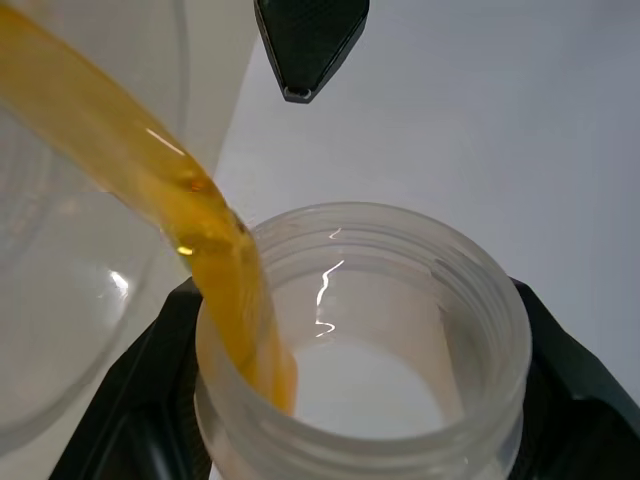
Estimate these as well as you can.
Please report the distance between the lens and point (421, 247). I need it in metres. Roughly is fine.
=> 0.08
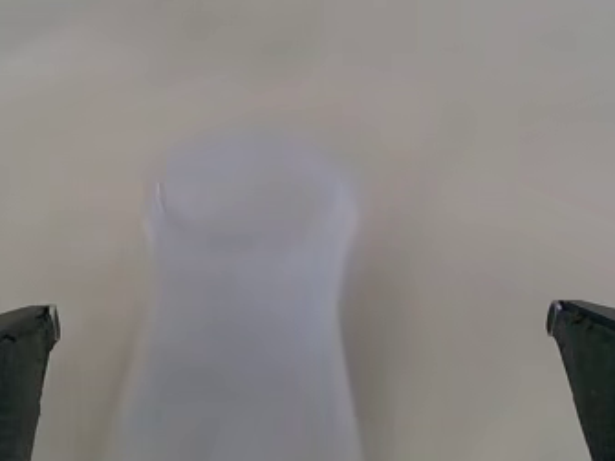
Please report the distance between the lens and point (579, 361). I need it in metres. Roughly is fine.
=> 0.10
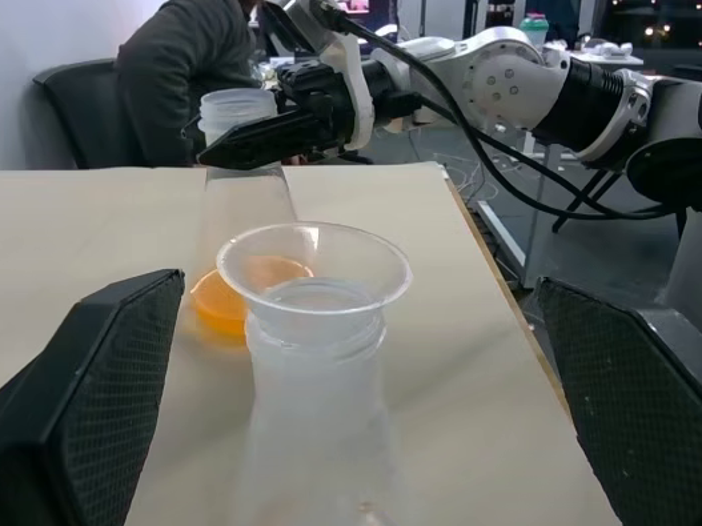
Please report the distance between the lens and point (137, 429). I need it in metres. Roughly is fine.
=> 0.07
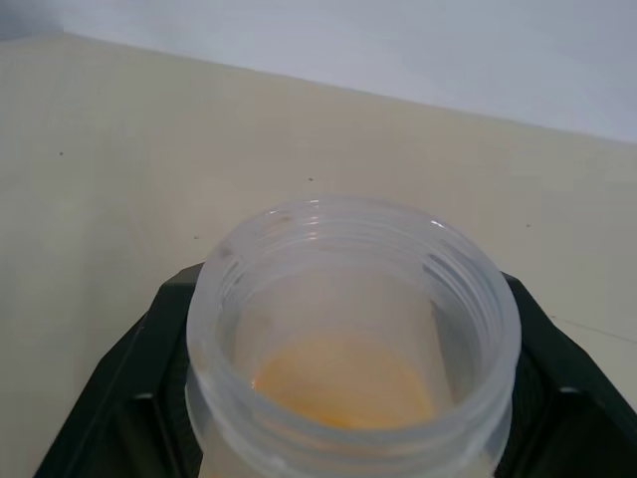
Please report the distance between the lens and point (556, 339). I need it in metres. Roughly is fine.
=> 0.07
